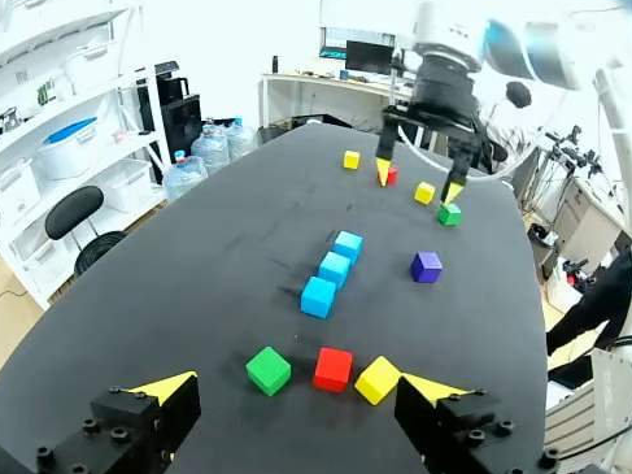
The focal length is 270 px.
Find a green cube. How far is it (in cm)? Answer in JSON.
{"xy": [267, 369], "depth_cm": 23.3}
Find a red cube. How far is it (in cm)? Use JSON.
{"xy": [334, 362], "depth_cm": 23.9}
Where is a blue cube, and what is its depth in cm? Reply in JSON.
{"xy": [317, 296], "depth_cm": 29.0}
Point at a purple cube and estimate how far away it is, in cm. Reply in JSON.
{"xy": [427, 265], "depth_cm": 32.6}
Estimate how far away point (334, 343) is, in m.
0.284
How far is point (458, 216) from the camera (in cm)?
42.7
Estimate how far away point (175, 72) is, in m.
1.555
